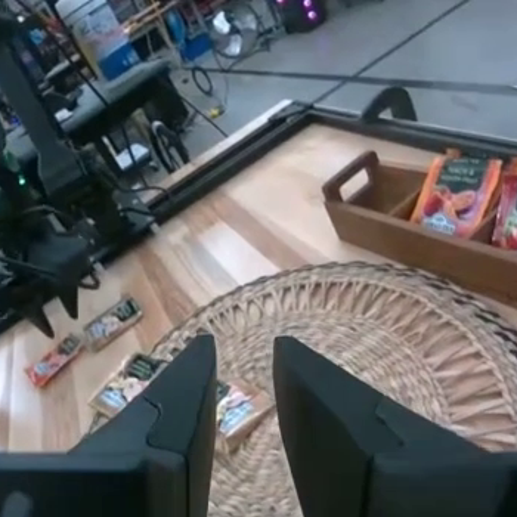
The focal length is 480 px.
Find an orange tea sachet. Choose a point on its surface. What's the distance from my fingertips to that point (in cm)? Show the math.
Where the fingertips would meet: pixel (244, 350), depth ≈ 10.9 cm
Orange tea sachet: pixel (460, 183), depth ≈ 38.6 cm
Forward = object depth − fingertip depth = 38.6 − 10.9 = 27.7 cm
Right of the fingertips ≈ 20.1 cm
Down from the fingertips ≈ -8.7 cm
Total distance = √(forward² + right² + down²) = √(27.7² + 20.1² + (-8.7)²) = 35.3 cm
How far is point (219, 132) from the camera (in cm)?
366.7
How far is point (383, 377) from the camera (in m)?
0.35
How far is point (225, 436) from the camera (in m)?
0.36
